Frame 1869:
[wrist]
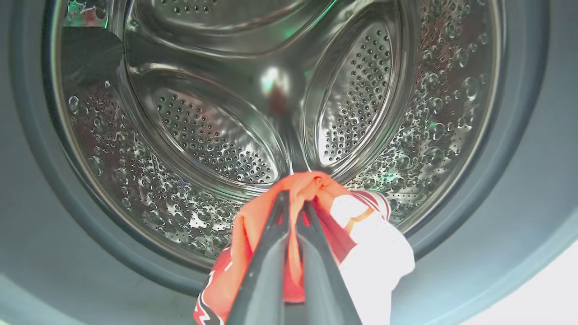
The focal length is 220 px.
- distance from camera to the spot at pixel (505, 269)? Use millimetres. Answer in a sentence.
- Relative to the camera, the spot at pixel (505, 269) sits at a depth of 122 millimetres.
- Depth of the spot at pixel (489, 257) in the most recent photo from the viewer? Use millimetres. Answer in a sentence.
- Measured from the camera, the spot at pixel (489, 257) in the most recent photo is 130 millimetres away.
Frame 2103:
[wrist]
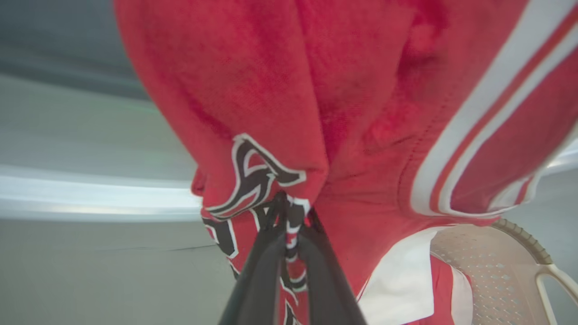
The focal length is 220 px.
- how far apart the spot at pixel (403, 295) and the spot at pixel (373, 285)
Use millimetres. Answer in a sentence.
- The segment joining the spot at pixel (403, 295) and the spot at pixel (373, 285) has a length of 38 millimetres.
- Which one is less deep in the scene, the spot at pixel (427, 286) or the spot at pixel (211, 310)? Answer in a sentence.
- For the spot at pixel (427, 286) versus the spot at pixel (211, 310), closer to the camera is the spot at pixel (427, 286).
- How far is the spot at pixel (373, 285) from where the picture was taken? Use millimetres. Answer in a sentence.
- From where the picture was taken, the spot at pixel (373, 285) is about 210 millimetres away.
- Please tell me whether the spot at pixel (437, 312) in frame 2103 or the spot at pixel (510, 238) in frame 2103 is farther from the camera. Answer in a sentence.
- Of the spot at pixel (437, 312) in frame 2103 and the spot at pixel (510, 238) in frame 2103, the one sitting further away is the spot at pixel (437, 312) in frame 2103.
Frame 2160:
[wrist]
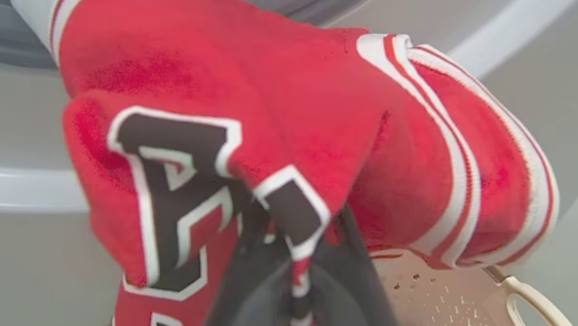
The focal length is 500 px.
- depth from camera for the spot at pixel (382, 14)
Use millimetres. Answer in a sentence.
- The distance between the lens and the spot at pixel (382, 14) is 203 millimetres.
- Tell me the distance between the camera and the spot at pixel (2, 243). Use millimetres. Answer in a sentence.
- The spot at pixel (2, 243) lies at roughly 258 millimetres from the camera.
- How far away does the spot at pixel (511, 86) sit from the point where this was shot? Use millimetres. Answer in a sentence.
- In camera coordinates, the spot at pixel (511, 86) has a depth of 237 millimetres.
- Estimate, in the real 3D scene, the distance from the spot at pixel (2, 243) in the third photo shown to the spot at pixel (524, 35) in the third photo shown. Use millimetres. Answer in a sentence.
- The straight-line distance between the spot at pixel (2, 243) in the third photo shown and the spot at pixel (524, 35) in the third photo shown is 269 millimetres.
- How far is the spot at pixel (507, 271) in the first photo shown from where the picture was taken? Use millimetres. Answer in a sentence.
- Relative to the camera, the spot at pixel (507, 271) in the first photo shown sits at a depth of 121 millimetres.
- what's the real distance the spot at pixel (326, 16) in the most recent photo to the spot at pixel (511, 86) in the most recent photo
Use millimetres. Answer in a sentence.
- The spot at pixel (326, 16) in the most recent photo and the spot at pixel (511, 86) in the most recent photo are 101 millimetres apart.
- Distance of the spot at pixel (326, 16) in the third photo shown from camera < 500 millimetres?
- Yes
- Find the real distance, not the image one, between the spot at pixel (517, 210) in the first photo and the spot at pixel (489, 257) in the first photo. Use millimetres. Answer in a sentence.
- distance from the spot at pixel (517, 210) in the first photo to the spot at pixel (489, 257) in the first photo is roughly 33 millimetres
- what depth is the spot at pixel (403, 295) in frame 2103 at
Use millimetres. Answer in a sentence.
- The photo places the spot at pixel (403, 295) in frame 2103 at a depth of 218 millimetres.
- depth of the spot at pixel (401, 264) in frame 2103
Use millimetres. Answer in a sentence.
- The spot at pixel (401, 264) in frame 2103 appears at a camera distance of 218 millimetres.
